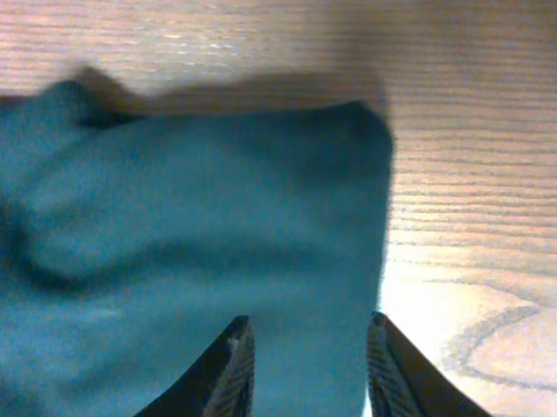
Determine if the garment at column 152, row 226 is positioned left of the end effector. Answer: yes
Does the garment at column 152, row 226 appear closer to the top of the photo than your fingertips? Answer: yes
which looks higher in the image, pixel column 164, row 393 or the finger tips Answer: the finger tips
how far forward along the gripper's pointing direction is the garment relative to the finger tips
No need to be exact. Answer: about 10 cm
